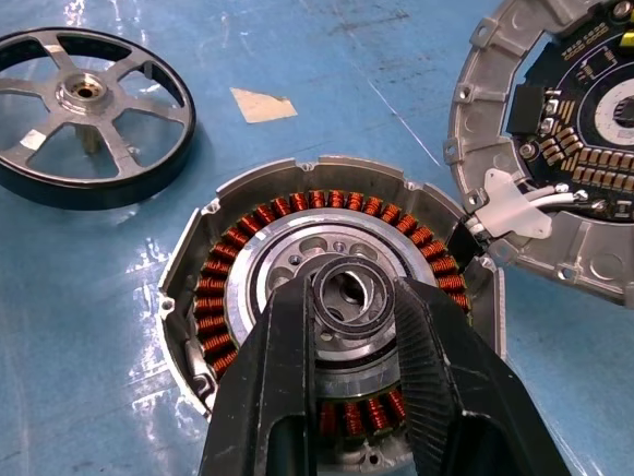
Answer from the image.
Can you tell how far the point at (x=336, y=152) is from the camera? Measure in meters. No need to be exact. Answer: 0.20 metres, roughly.
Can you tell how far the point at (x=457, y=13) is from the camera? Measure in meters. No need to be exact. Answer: 0.29 metres.
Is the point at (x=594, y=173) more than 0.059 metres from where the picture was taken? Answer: yes
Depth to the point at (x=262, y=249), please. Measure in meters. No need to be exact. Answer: Depth: 0.12 metres.
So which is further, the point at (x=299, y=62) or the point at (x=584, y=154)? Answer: The point at (x=299, y=62), I'd say.
